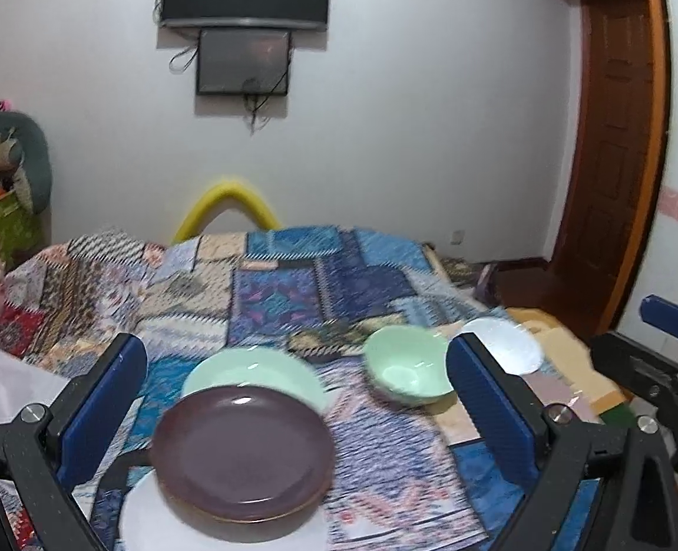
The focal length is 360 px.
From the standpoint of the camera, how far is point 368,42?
1445 mm

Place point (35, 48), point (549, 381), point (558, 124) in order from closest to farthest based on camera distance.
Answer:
point (549, 381) → point (35, 48) → point (558, 124)

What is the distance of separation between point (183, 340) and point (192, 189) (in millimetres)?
1112

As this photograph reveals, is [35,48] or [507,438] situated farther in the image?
[35,48]

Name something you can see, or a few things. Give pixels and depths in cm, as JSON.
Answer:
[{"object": "purple plate", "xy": [244, 448], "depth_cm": 36.2}, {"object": "green plate", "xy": [256, 372], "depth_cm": 50.7}, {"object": "patchwork cloth", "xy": [297, 289], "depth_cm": 86.4}]

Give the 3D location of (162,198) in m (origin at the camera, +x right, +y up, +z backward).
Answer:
(-0.823, 0.350, -1.521)

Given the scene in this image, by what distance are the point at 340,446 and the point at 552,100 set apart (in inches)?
94.74

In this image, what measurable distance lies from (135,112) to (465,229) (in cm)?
189.3

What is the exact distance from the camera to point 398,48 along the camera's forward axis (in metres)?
1.491

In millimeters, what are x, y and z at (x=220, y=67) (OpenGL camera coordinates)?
(-479, 858, -1264)

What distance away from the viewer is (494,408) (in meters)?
0.089

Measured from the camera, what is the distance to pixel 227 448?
357mm

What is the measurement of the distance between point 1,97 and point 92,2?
666 mm

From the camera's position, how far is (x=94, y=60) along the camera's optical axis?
112.5 cm

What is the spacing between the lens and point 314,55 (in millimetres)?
1413

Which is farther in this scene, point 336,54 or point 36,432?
point 336,54

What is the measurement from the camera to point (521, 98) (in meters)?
1.791

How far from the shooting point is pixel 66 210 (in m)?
1.389
